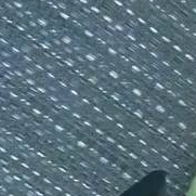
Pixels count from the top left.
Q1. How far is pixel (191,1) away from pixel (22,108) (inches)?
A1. 3 inches

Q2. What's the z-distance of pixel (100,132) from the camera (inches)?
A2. 6 inches

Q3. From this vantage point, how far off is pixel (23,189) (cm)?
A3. 15 centimeters

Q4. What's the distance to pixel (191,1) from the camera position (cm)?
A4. 12 centimeters

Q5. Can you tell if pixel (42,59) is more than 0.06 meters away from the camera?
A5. yes

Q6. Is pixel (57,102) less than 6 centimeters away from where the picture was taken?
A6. no

